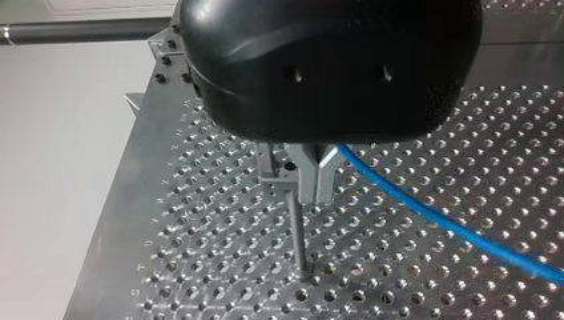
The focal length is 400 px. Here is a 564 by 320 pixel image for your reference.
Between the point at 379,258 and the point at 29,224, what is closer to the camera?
the point at 379,258

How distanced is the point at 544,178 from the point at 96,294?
1.191 feet

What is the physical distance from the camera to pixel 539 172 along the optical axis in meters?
0.334

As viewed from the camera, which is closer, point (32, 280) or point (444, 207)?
point (444, 207)

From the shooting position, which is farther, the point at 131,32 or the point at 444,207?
the point at 131,32

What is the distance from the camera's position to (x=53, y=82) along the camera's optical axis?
62.01 inches

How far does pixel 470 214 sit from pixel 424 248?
0.049m

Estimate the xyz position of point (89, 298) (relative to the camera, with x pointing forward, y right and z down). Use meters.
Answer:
(0.300, -0.146, 0.093)

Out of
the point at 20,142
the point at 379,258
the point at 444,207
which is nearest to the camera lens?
the point at 379,258

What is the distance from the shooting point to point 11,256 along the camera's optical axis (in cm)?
115.3

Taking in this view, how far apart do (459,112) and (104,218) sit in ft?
1.088

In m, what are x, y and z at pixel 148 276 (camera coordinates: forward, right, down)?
(0.307, -0.105, 0.079)

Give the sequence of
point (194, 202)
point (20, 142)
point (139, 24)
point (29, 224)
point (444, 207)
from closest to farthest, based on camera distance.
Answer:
point (444, 207), point (194, 202), point (139, 24), point (29, 224), point (20, 142)

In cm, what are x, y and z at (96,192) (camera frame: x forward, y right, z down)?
(126.8, -59.4, 6.3)

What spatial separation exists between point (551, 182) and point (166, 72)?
38.7 cm

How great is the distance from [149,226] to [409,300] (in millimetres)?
209

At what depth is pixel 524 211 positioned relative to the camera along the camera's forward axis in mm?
313

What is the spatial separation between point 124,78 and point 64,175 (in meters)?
0.445

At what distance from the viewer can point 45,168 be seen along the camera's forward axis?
1.340 metres

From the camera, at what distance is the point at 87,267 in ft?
1.036

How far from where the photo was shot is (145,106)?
42.0 cm

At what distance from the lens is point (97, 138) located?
139.3cm

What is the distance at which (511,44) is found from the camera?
1.417ft
